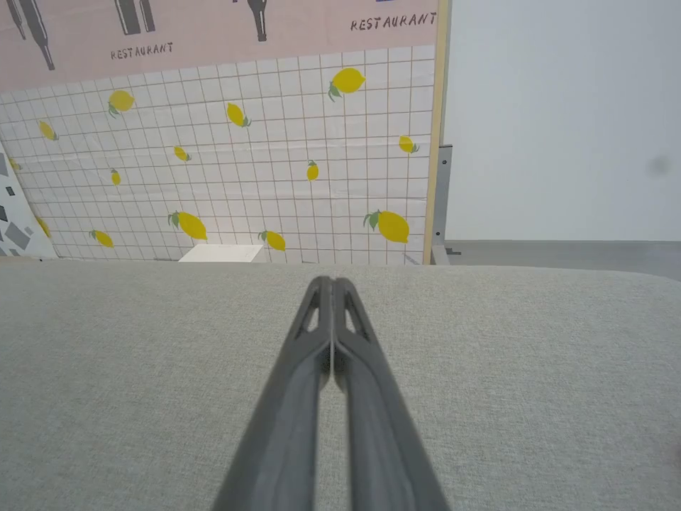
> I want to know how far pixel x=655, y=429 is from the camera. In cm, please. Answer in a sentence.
The camera's distance to pixel x=655, y=429 comes out to 23cm.
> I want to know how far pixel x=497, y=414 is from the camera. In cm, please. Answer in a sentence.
The camera's distance to pixel x=497, y=414 comes out to 24cm.
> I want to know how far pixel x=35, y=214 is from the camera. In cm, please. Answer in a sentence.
The camera's distance to pixel x=35, y=214 comes out to 109cm.
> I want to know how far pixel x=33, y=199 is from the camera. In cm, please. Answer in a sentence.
The camera's distance to pixel x=33, y=199 comes out to 106cm.
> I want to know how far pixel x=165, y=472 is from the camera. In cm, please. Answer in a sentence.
The camera's distance to pixel x=165, y=472 comes out to 22cm.
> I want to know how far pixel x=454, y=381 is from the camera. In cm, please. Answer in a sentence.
The camera's distance to pixel x=454, y=381 comes out to 27cm.
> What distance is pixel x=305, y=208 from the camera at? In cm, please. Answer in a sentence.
The distance between the lens and pixel x=305, y=208 is 93cm.
